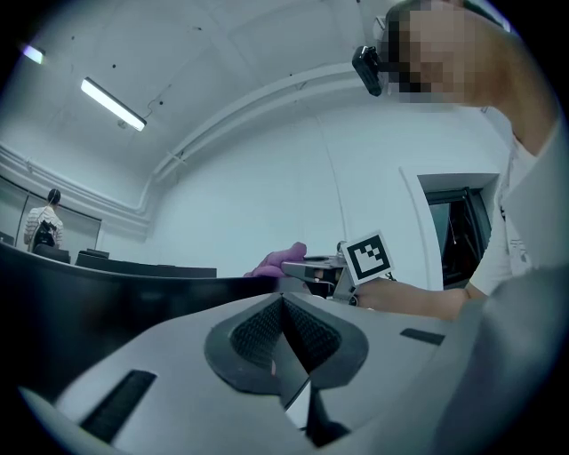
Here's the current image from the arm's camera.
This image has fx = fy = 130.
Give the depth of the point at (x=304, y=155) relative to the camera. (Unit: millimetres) 1178
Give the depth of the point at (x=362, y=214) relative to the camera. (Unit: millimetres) 850
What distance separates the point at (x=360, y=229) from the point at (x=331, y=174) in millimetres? 503
